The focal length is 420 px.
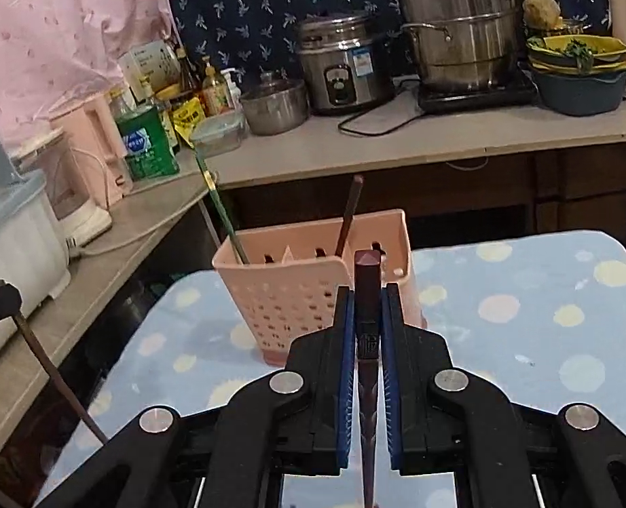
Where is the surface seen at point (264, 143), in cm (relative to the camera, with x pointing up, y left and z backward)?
(28.1, 12.9, -105.5)

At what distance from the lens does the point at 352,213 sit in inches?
15.09

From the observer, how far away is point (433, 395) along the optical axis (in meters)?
0.07

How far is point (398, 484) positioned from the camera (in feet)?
1.03

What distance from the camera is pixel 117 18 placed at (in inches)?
41.96

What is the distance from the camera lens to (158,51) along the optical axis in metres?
1.28

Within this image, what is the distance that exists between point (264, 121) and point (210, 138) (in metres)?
0.15

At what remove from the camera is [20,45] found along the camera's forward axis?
73.1cm

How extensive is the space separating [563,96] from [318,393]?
893 mm

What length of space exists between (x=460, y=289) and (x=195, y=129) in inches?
35.25

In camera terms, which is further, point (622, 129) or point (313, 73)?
point (313, 73)

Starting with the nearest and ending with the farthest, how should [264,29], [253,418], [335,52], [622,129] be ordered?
[253,418], [622,129], [335,52], [264,29]

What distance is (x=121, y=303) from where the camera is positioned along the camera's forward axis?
80.7 cm

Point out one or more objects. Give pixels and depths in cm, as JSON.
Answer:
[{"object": "holder", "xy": [312, 291], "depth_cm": 39.2}]

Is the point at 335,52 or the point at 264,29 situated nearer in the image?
the point at 335,52

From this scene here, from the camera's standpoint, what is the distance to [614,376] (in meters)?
0.31

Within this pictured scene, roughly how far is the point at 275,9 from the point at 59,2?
701mm

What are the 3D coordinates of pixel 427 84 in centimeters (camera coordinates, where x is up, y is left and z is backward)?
(41.4, -27.6, -94.4)
